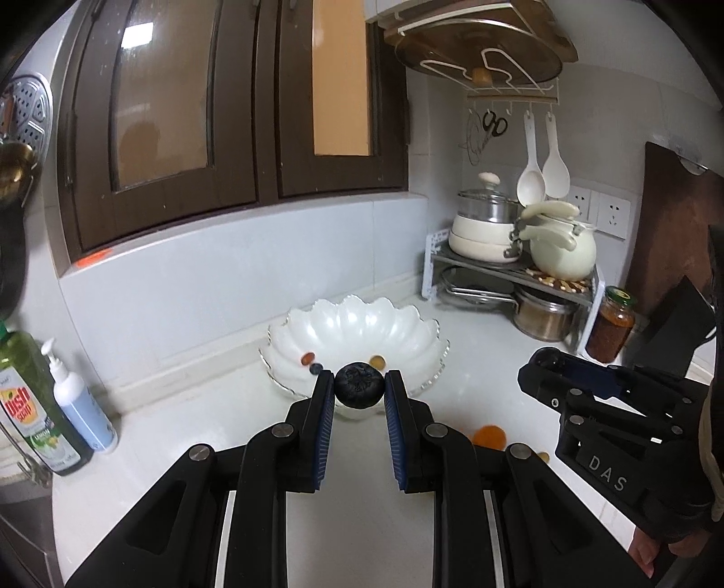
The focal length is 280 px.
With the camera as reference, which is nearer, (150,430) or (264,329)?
(150,430)

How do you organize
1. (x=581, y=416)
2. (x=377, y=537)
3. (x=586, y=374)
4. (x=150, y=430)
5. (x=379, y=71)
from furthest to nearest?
(x=379, y=71), (x=150, y=430), (x=377, y=537), (x=586, y=374), (x=581, y=416)

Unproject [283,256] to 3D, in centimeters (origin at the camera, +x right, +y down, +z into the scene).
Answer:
(-13.0, -8.8, 46.2)

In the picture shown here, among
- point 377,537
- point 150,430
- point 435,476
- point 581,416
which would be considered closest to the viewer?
point 435,476

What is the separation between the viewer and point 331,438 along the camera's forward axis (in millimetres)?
332

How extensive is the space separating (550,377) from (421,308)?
1.727 ft

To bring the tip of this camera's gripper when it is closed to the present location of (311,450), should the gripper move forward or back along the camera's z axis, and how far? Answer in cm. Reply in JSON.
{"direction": "back", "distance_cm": 6.1}

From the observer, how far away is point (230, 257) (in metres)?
0.400

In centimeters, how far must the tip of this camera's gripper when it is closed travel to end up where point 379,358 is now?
31.4

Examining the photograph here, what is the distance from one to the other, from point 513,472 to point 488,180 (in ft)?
1.974

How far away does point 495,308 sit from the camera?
2.094ft

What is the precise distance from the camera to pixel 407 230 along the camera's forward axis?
63.7 centimetres

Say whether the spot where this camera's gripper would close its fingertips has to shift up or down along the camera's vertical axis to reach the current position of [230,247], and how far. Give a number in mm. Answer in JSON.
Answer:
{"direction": "up", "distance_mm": 128}

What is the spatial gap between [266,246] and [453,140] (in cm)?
57.0

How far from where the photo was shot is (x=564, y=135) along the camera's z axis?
42.7 centimetres

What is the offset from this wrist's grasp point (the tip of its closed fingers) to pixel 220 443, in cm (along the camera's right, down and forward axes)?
(-18.9, 15.0, 18.1)

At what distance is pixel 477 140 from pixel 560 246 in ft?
1.087

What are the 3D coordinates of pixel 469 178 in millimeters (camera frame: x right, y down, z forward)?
(312, -362, 684)

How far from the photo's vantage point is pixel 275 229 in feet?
1.419

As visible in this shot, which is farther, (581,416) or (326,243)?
(326,243)

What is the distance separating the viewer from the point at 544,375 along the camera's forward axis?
0.418ft

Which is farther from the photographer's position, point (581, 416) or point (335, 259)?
point (335, 259)

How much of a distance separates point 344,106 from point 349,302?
1.436ft

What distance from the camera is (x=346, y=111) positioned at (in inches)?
20.12

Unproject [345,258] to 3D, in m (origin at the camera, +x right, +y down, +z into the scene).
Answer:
(-0.027, -0.096, 0.552)

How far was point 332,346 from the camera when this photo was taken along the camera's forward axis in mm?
502

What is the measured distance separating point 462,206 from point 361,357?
1.259 feet
